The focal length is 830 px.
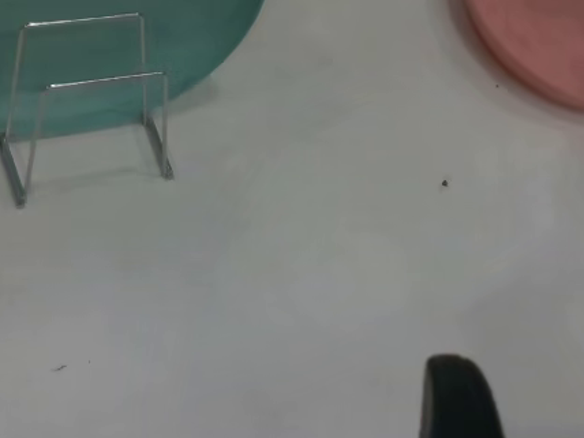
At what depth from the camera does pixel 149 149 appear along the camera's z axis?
0.497m

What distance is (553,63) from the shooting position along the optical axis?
606mm

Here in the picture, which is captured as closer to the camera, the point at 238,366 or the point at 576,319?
the point at 238,366

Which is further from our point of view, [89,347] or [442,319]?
[442,319]

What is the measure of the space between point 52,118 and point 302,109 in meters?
0.155

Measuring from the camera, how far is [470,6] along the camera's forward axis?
594mm

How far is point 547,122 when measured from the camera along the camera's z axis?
1.919 feet

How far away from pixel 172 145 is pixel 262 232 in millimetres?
76

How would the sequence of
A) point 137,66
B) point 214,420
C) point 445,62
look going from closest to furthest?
point 214,420 < point 137,66 < point 445,62

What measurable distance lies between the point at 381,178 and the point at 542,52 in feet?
0.577

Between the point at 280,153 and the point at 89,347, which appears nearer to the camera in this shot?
the point at 89,347

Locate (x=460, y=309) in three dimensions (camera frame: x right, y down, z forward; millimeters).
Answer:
(101, 54, 500)

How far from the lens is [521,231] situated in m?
0.538

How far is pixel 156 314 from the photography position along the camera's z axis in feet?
1.485

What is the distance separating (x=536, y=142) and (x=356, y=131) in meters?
0.130

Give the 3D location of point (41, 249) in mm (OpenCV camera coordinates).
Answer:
(-135, 16, 453)

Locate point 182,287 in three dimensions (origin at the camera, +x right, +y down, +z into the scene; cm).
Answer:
(-6.1, 3.8, 46.3)

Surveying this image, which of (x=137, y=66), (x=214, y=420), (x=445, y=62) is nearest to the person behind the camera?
(x=214, y=420)

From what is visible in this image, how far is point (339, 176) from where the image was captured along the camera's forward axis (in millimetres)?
522

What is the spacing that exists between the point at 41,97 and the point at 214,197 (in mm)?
111

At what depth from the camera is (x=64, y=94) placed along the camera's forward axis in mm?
473

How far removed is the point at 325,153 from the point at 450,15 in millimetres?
163

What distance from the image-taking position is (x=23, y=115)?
0.466 meters
